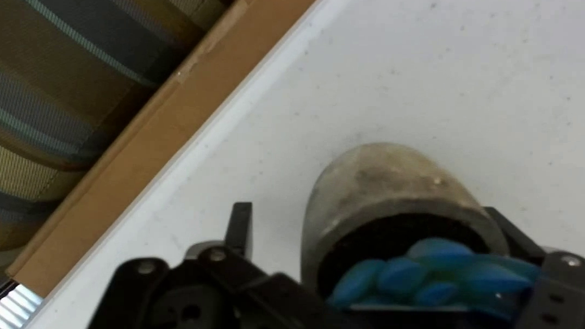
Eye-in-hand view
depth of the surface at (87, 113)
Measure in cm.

Approx. 20.2 cm.

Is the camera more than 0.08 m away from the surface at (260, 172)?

Yes.

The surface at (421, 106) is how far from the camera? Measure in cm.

Approx. 15.3 cm.

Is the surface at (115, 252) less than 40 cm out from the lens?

Yes.

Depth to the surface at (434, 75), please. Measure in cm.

Approx. 14.9 cm.

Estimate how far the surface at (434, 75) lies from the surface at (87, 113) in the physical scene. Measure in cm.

Approx. 16.5 cm.

